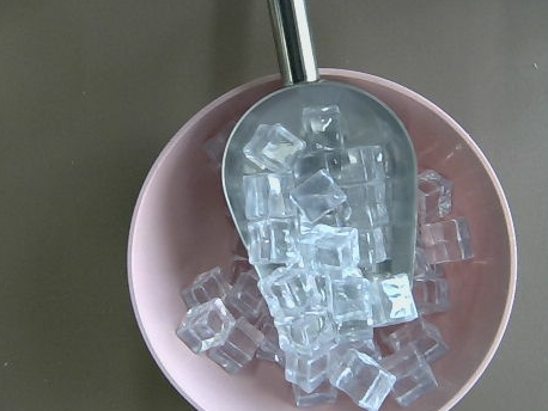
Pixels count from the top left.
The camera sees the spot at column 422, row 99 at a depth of 279 mm.
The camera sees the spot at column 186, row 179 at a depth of 319 mm.
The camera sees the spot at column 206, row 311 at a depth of 321 mm.
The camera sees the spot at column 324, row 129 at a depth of 290 mm.
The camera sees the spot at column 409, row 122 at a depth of 303 mm.
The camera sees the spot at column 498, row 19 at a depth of 370 mm.
